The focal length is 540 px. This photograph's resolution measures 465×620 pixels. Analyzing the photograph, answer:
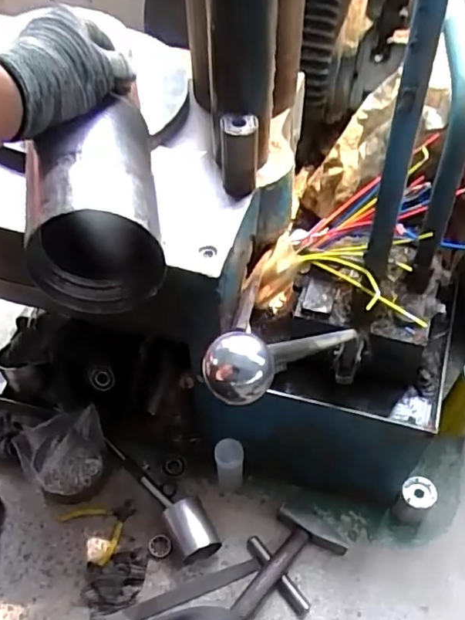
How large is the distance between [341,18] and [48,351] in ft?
2.146

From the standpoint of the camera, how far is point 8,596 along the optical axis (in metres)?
0.761

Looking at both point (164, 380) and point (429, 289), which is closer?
point (429, 289)

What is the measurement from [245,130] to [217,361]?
442mm

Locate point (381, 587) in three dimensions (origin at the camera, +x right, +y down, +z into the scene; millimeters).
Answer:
(234, 433, 760)

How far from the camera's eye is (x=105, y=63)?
55.1 centimetres

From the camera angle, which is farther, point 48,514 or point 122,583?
point 48,514

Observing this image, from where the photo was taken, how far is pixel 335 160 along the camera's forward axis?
2.662 feet

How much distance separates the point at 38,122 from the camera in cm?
51.1

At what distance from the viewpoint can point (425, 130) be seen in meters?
0.724

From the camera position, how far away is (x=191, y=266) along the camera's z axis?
60.3 centimetres

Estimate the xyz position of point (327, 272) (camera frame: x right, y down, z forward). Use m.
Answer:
(0.116, -0.034, 0.693)

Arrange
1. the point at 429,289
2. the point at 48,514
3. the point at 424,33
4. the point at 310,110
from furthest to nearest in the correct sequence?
the point at 310,110
the point at 48,514
the point at 429,289
the point at 424,33

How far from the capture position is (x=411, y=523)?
0.827 meters

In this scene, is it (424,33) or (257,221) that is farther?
(257,221)

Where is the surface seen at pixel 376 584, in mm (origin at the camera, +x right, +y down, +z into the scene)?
(227, 431, 763)

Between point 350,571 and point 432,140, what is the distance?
0.604 metres

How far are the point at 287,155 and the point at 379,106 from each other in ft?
0.542

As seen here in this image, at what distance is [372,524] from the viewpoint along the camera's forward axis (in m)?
0.830

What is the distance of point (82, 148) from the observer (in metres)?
0.516

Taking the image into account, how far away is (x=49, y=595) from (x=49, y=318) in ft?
1.451

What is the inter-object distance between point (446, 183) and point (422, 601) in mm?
591

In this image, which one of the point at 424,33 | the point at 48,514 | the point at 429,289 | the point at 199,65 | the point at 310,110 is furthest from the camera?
the point at 310,110
